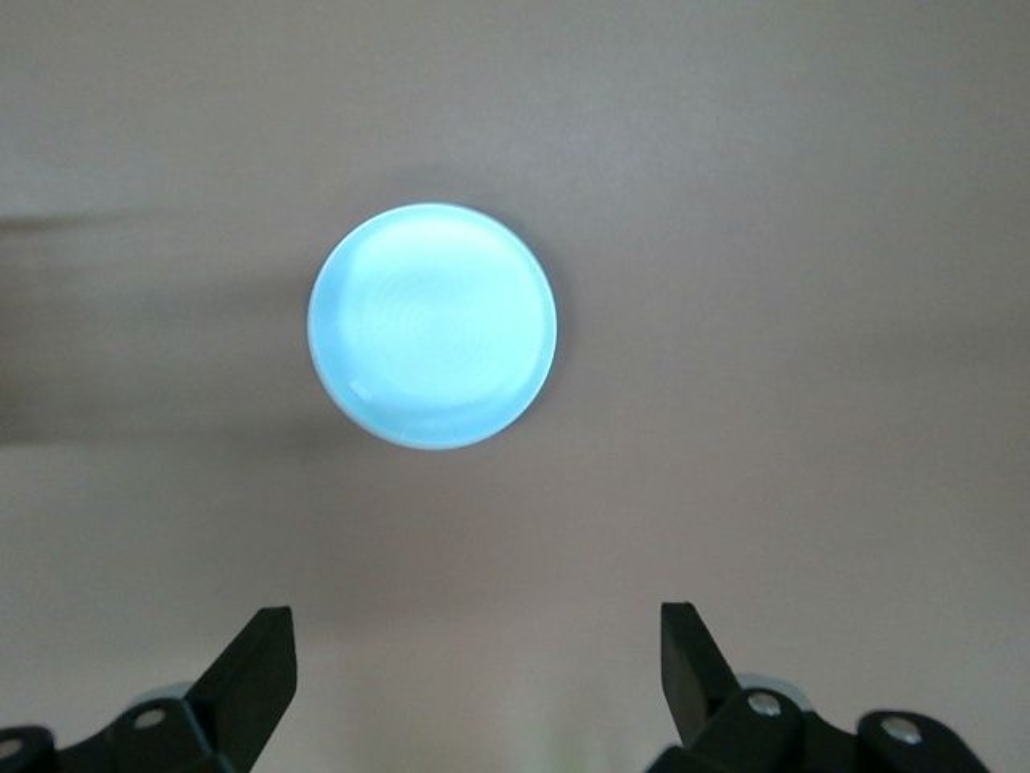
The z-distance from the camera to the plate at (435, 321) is 479 mm.
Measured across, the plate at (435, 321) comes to 187 mm.
